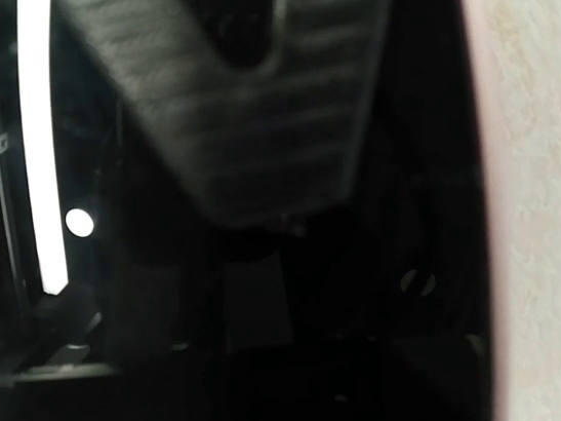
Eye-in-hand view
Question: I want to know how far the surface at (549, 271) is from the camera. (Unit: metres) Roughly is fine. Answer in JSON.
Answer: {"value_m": 0.35}

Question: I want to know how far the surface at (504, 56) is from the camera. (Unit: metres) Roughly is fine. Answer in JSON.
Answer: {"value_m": 0.38}

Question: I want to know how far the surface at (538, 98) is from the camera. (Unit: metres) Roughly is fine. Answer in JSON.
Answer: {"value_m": 0.39}

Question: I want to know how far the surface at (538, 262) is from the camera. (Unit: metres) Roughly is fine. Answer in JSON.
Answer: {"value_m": 0.35}

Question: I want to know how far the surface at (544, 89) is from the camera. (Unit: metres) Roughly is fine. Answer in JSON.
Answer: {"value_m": 0.39}

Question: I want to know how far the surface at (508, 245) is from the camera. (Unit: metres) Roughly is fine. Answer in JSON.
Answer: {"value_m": 0.34}

